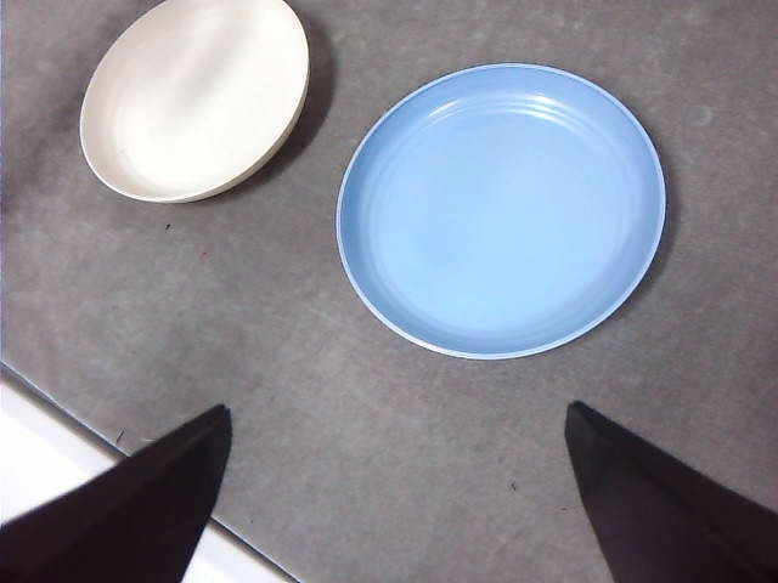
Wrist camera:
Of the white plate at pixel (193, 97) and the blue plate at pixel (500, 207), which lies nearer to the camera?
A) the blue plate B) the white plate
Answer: A) the blue plate
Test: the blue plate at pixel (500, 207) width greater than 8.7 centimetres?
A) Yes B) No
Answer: A) Yes
